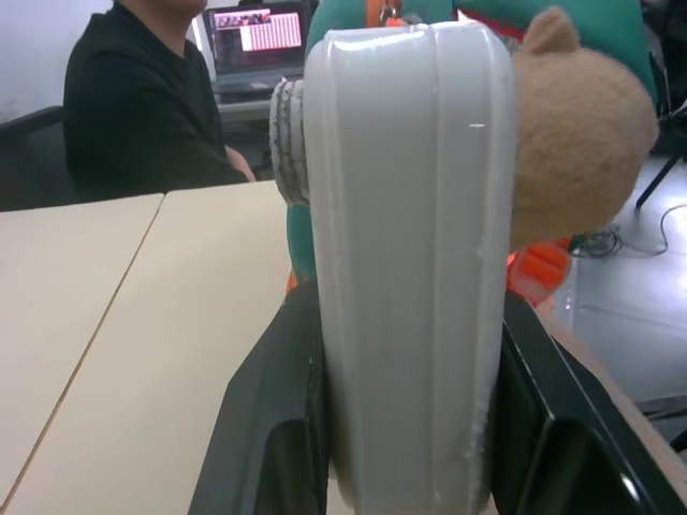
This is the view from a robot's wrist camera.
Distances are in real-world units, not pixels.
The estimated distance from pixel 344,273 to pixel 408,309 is 10 mm.
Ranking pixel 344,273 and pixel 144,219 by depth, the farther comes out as pixel 144,219.
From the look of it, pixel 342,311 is 61 mm from the camera.
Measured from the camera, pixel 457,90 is 57 mm away.
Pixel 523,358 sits 62 mm from the camera.
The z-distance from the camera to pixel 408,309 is 60 mm.
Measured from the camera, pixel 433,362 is 61 mm away.
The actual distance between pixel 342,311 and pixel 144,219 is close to 603 mm.
